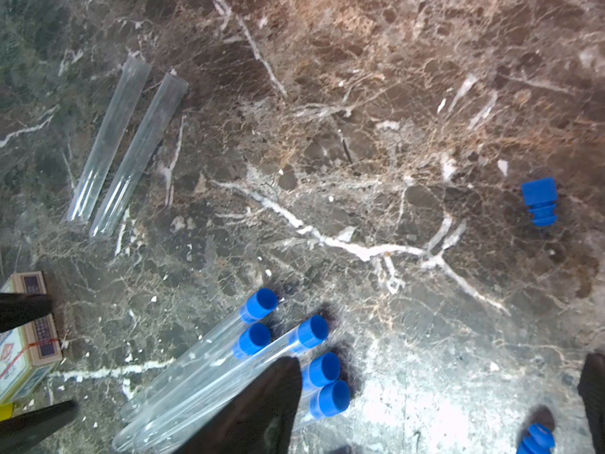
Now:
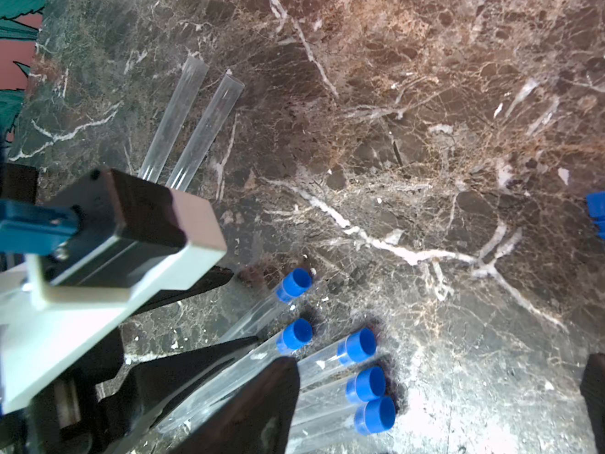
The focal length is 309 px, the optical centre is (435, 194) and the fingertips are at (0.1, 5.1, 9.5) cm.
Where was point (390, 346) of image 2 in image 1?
[346, 342]
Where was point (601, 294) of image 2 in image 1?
[538, 277]
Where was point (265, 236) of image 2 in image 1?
[218, 241]
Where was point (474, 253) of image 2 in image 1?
[422, 245]
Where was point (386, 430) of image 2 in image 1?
[342, 416]
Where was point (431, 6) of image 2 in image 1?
[375, 2]
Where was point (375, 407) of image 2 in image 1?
[328, 391]
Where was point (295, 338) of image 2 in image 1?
[252, 342]
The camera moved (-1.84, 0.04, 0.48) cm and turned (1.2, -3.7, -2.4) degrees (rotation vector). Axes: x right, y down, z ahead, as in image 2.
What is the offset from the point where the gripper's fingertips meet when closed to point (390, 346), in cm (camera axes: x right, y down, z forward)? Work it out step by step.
In image 1: (346, 342)
Lens distortion: small
Without the rotation = (346, 342) rotated by (-1.2, 3.7, 2.4) degrees = (360, 344)
Parallax in x = 360 - 390 = -30 px
Pixels from centre = 360 - 435 = -75 px
Depth = (focal length · move right - pixels from centre · move ahead) / parallax = (309 · (-1.84) - (-75) · 0.48) / (-30) = (-568.56 - (-36)) / (-30) = -532.56 / (-30) = 17.8 cm
Right of the camera ≈ -2.6 cm
Down from the camera ≈ 8.2 cm
Offset = (right, down, depth) - fingertips = (-2.6, 8.2, 17.8) - (0.1, 5.1, 9.5) = (-2.7, 3.1, 8.3) cm
Between the fingers? no
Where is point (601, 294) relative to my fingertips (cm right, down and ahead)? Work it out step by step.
In image 1: (538, 277)
Lens distortion: small
Without the rotation = (538, 277) rotated by (-1.2, 3.7, 2.4) degrees = (558, 291)
Parallax in x = 558 - 601 = -43 px
Pixels from centre = 558 - 435 = 123 px
Depth = (focal length · move right - pixels from centre · move ahead) / parallax = (309 · (-1.84) - 123 · 0.48) / (-43) = (-568.56 - 59.04) / (-43) = -627.6 / (-43) = 14.6 cm
Right of the camera ≈ 7.8 cm
Down from the camera ≈ 4.4 cm
Offset = (right, down, depth) - fingertips = (7.8, 4.4, 14.6) - (0.1, 5.1, 9.5) = (7.7, -0.7, 5.1) cm
Between the fingers? no
